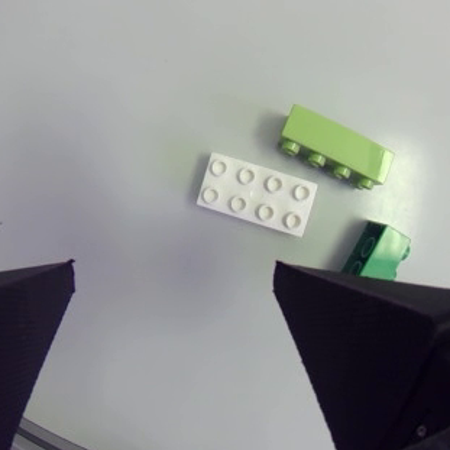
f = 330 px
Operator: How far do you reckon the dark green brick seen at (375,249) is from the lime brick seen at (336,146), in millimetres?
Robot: That's roughly 59 millimetres.
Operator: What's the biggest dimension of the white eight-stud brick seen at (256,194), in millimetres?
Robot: Maybe 63 millimetres.
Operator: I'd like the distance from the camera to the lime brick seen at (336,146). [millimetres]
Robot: The lime brick seen at (336,146) sits about 157 millimetres away.
